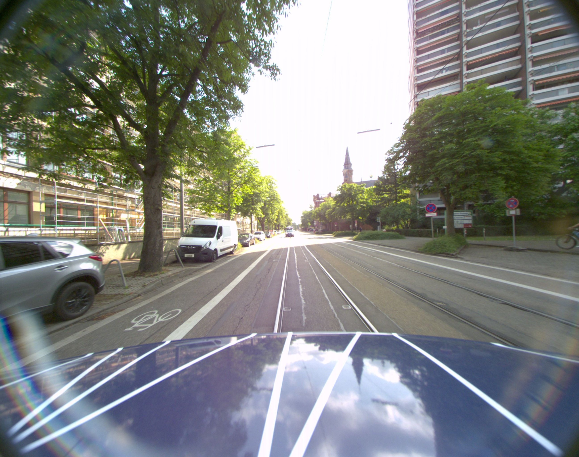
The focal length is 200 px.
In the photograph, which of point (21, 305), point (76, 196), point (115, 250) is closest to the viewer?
point (21, 305)

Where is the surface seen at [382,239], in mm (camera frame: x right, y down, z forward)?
(10522, 947, 23347)

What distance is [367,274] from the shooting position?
7645mm

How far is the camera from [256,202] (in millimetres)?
27833

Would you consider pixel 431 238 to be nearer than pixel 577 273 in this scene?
No

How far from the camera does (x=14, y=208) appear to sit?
14.5 meters

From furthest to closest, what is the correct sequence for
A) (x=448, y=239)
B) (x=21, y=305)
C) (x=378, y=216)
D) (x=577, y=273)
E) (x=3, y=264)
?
(x=378, y=216) → (x=448, y=239) → (x=577, y=273) → (x=3, y=264) → (x=21, y=305)

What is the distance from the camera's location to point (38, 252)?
3.67 meters

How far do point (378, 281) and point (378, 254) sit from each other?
22.0ft

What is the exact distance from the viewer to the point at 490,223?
73.2 ft

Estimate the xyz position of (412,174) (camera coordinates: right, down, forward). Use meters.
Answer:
(9.63, -4.40, 16.02)

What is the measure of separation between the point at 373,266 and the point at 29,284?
986cm

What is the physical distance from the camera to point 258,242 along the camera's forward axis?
1043 inches

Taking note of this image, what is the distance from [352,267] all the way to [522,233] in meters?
21.4

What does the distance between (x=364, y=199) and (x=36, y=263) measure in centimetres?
4202

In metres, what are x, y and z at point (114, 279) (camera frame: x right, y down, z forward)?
(-6.15, 1.71, 7.09)

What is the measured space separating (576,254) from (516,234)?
497 inches

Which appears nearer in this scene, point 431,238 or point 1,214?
point 1,214

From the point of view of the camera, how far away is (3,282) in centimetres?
307

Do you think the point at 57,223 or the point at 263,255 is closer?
the point at 263,255

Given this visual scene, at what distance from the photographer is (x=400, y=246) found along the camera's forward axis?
1730cm

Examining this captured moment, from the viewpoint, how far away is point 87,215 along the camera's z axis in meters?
20.4

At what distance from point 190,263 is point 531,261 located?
16.5 metres
